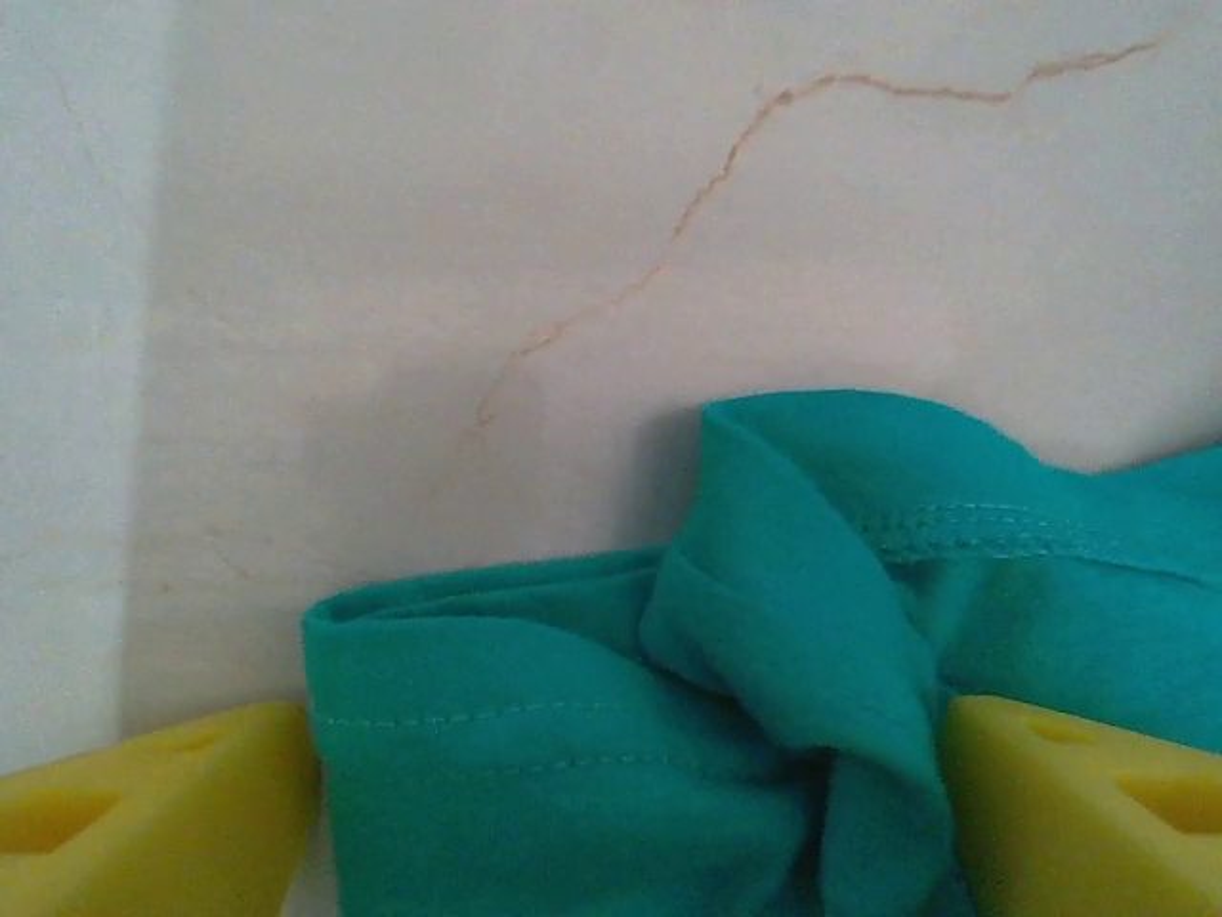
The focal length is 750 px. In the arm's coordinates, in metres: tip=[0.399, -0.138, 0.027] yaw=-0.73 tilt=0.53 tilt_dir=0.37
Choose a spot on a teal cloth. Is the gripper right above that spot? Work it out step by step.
Teal cloth: at (684, 726)
Where the gripper would land: (624, 737)
Offset right in the image ≈ 0.005 m
Offset up in the image ≈ 0.003 m
Image right, in the arm's axes = (cos(yaw), sin(yaw)) = (cos(-0.73), sin(-0.73)) = (0.745, -0.667)
Image up, in the arm's axes = (-sin(yaw), cos(yaw)) = (0.667, 0.745)
Move = offset right × image right + offset up × image up = 0.005 × (0.745, -0.667) + 0.003 × (0.667, 0.745) = (0.006, -0.001) m
Goal = tip + move = (0.399, -0.138) + (0.006, -0.001) = (0.405, -0.139) m
Length of the move = √(0.006² + (-0.001)²) = 0.006 m
Lined up (within 0.02 m)? 0.006 < 0.02, so yes
